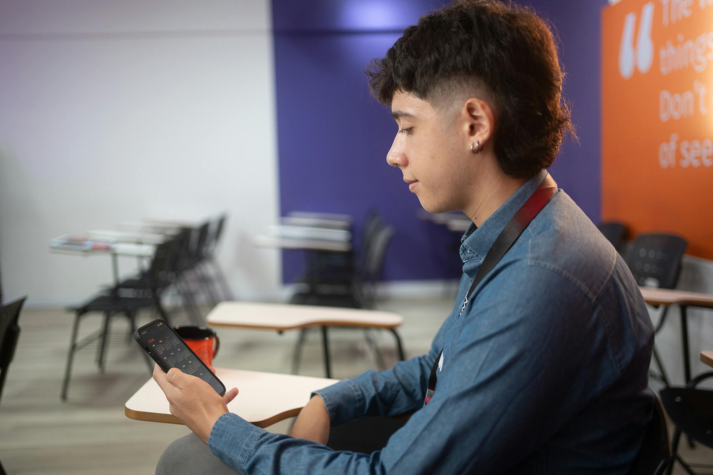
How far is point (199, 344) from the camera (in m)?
1.188
